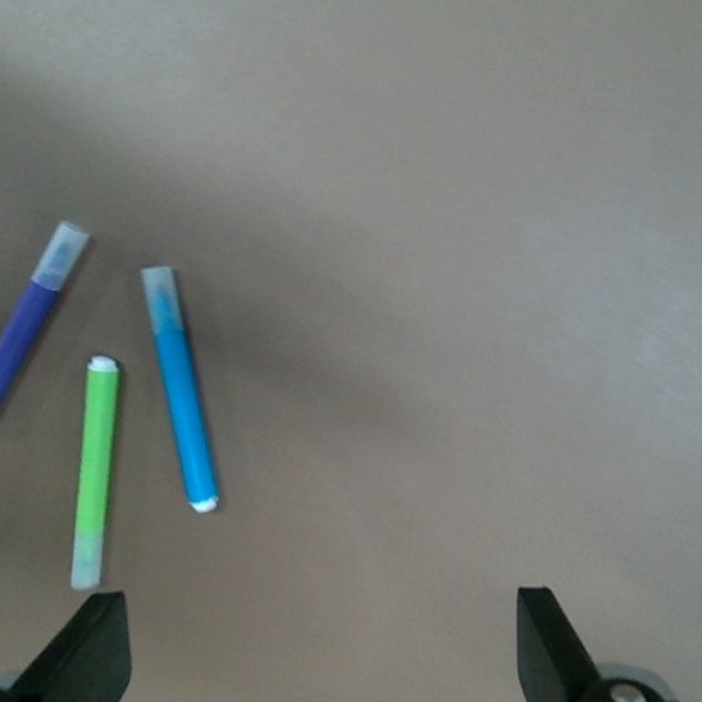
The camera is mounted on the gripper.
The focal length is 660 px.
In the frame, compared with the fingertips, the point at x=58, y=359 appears higher.
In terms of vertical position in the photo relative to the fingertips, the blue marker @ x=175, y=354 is further up.
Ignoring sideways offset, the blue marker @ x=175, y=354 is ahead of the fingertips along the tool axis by 188 mm.
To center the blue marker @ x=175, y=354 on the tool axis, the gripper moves 87 mm to the left and 42 mm up.
